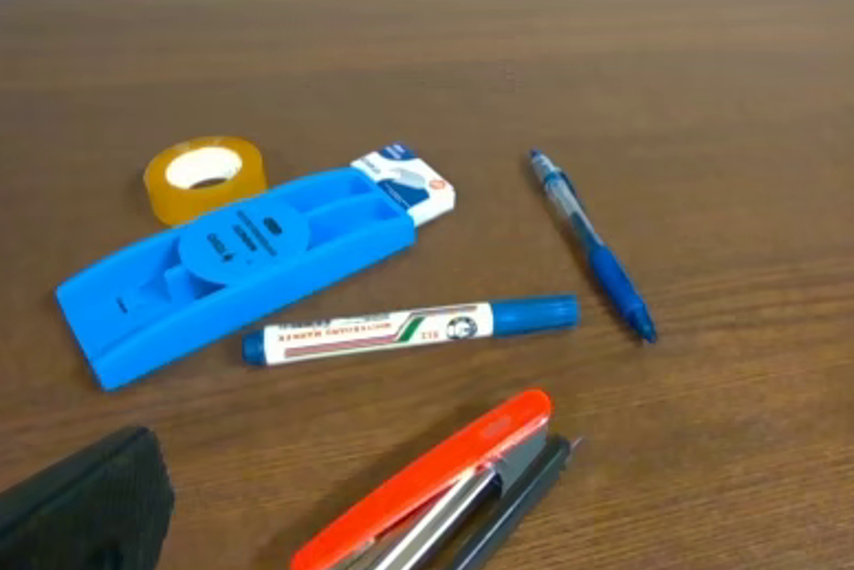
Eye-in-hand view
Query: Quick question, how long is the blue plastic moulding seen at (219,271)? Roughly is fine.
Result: 171 millimetres
